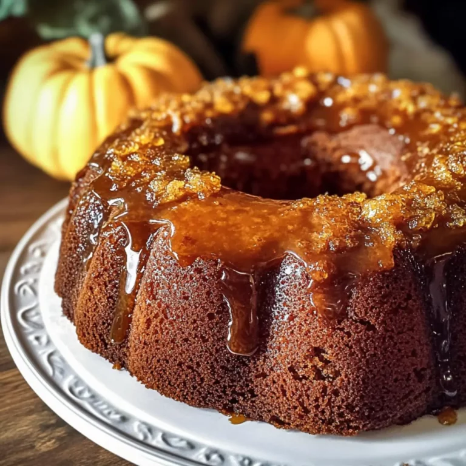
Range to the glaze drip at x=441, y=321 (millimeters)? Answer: 355
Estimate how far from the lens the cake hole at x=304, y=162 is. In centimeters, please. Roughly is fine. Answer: 45
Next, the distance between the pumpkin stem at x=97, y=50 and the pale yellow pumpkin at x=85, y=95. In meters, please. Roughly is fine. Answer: 0.03
